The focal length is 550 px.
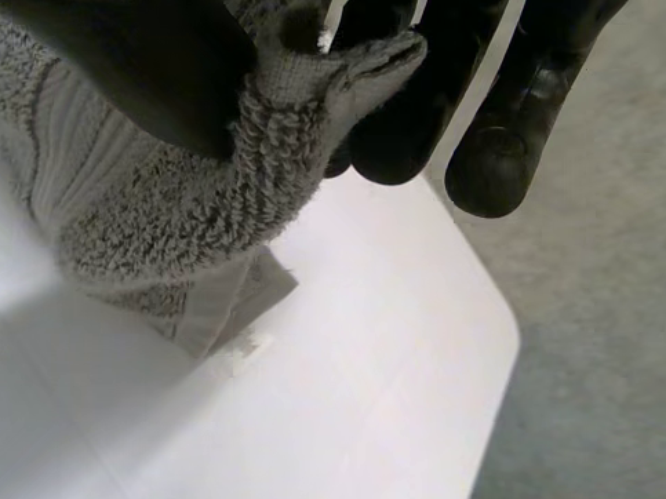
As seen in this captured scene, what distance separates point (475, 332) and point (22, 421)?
49.0 centimetres

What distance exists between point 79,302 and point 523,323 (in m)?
0.601

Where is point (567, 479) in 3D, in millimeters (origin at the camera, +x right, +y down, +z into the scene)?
(339, 331, 810)

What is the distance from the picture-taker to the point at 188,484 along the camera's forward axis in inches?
12.07

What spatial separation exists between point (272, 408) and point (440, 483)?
190 millimetres

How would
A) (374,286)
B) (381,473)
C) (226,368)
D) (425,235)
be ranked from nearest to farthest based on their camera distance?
(226,368) → (381,473) → (374,286) → (425,235)

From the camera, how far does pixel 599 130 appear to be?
2.003 feet

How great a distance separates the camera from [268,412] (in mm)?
367

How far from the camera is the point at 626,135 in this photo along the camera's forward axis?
0.600 metres

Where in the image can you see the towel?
(178, 196)

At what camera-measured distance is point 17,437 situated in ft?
0.835

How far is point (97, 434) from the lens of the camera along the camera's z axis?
0.281 meters

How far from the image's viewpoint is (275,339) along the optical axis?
399mm

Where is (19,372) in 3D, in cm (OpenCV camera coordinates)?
(-15.5, 6.1, 26.6)

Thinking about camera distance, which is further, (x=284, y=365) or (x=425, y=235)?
(x=425, y=235)

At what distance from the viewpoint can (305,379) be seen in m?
0.405

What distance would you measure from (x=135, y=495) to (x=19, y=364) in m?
0.090

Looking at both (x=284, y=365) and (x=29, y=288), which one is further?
(x=284, y=365)
